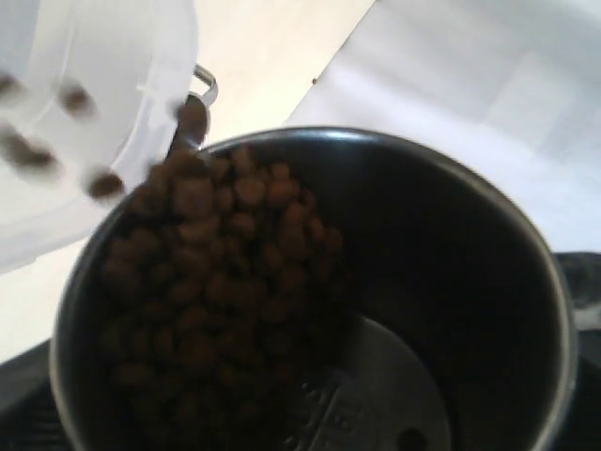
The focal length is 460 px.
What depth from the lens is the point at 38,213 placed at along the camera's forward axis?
12.2 cm

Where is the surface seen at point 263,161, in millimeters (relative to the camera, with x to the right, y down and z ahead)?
(-9, -11, 113)

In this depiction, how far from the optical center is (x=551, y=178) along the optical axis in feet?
1.836

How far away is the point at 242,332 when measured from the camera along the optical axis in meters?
0.099

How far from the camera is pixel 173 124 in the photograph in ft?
0.430

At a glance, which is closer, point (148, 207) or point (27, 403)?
point (27, 403)

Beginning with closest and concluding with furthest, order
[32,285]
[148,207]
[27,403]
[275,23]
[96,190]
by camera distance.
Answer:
1. [27,403]
2. [148,207]
3. [96,190]
4. [32,285]
5. [275,23]

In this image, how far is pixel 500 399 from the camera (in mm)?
86

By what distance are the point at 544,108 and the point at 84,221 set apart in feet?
1.966

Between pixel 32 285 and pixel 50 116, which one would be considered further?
pixel 32 285

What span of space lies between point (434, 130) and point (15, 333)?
51.4 cm

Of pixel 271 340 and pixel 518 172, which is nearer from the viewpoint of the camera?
pixel 271 340

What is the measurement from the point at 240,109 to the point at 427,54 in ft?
0.935

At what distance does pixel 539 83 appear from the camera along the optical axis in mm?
594

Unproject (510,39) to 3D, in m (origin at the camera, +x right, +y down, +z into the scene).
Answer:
(0.279, -0.222, 0.619)

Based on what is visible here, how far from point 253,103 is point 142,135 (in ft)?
1.404

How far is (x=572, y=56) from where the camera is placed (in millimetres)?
595

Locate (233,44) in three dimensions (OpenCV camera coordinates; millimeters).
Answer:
(-64, -157, 447)

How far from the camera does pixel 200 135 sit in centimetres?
33.4

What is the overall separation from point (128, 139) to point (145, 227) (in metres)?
0.046

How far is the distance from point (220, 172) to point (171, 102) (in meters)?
0.035

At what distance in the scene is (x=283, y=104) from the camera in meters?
0.621

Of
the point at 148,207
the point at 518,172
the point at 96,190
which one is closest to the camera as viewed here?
the point at 148,207
